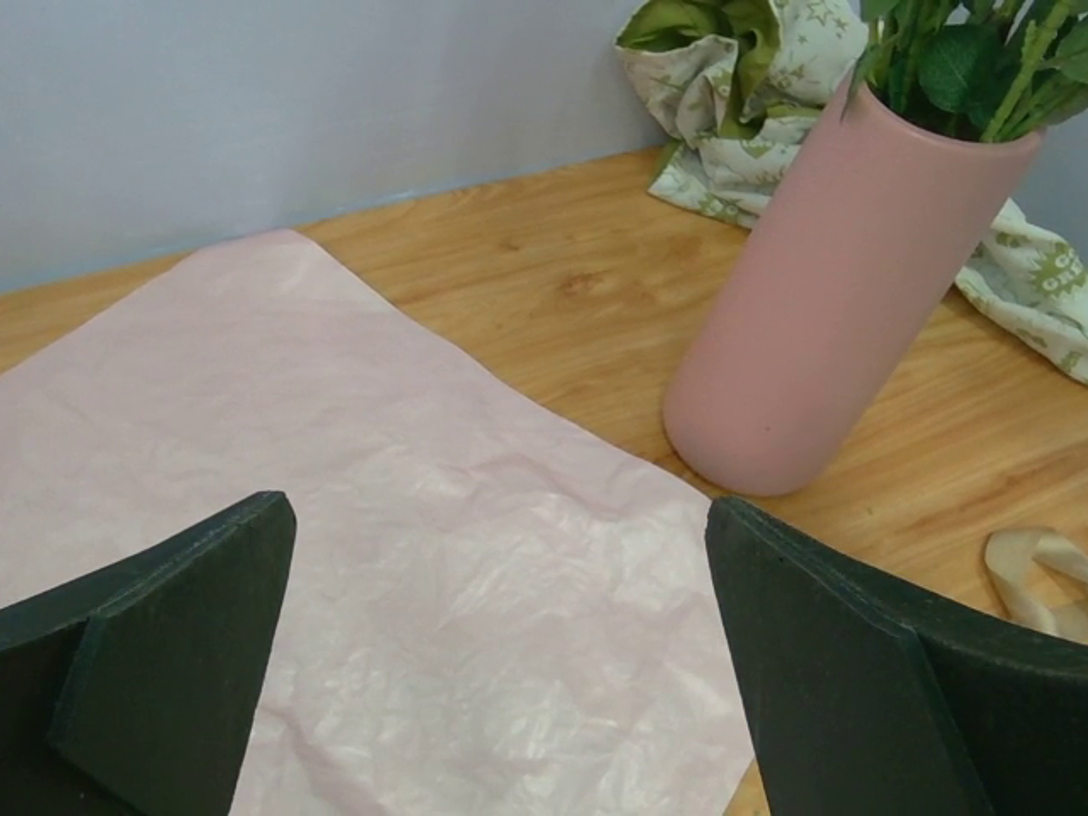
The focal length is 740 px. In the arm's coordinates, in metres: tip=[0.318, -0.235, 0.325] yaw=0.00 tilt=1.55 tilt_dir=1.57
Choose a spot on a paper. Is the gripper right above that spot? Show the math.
Paper: pixel (502, 680)
Going straight down, the gripper lands at: (456, 808)
Error right in the image ≈ 0.024 m
Error up in the image ≈ 0.068 m
Image right, in the arm's axes = (cos(yaw), sin(yaw)) = (cos(0.00), sin(0.00)) = (1.000, 0.000)
Image up, in the arm's axes = (-sin(yaw), cos(yaw)) = (0.000, 1.000)
Move = error right * image right + error up * image up = 0.024 * (1.000, 0.000) + 0.068 * (0.000, 1.000) = (0.024, 0.068) m
New position = tip + move = (0.318, -0.235) + (0.024, 0.068) = (0.342, -0.167) m
Distance to move = sqrt(0.024^2 + 0.068^2) = 0.072 m
Lined up (within 0.02 m)? 0.072 >= 0.02, so no
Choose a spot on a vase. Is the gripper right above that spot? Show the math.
Vase: pixel (891, 194)
Going straight down, the gripper lands at: (456, 808)
Error right in the image ≈ 0.179 m
Error up in the image ≈ 0.208 m
Image right, in the arm's axes = (cos(yaw), sin(yaw)) = (cos(0.00), sin(0.00)) = (1.000, 0.000)
Image up, in the arm's axes = (-sin(yaw), cos(yaw)) = (0.000, 1.000)
Move = error right * image right + error up * image up = 0.179 * (1.000, 0.000) + 0.208 * (0.000, 1.000) = (0.179, 0.208) m
New position = tip + move = (0.318, -0.235) + (0.179, 0.208) = (0.497, -0.027) m
Distance to move = sqrt(0.179^2 + 0.208^2) = 0.274 m
Lined up (within 0.02 m)? 0.274 >= 0.02, so no
